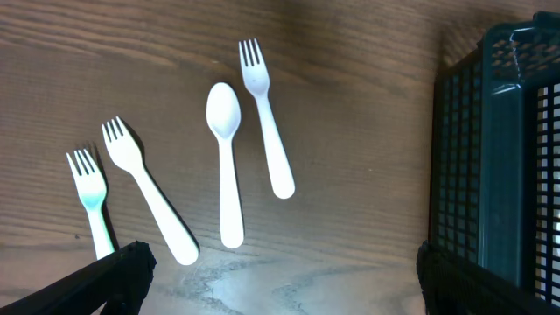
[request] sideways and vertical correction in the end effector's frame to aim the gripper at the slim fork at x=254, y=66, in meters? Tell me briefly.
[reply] Shift 0.028 m left and 0.029 m up.
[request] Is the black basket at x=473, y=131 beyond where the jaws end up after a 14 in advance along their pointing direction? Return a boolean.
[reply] false
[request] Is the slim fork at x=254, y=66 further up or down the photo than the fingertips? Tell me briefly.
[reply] In the photo, the slim fork at x=254, y=66 appears further up.
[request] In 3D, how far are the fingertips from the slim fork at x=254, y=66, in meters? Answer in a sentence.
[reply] The straight-line distance between the gripper tips and the slim fork at x=254, y=66 is 0.230 m.
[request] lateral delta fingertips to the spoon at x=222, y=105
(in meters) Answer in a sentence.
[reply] Lining my fingers up with the spoon at x=222, y=105 takes a sideways move of 0.058 m left.
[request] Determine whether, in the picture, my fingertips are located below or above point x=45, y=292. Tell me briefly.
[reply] In the picture, the fingertips are above point x=45, y=292.
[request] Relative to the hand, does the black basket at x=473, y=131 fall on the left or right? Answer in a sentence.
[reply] In this image, the black basket at x=473, y=131 sits on the gripper's right.
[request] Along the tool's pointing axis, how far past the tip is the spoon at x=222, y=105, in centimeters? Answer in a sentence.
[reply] Moving straight along its axis, the tool tip reaches the level of the spoon at x=222, y=105 after 20.1 cm.
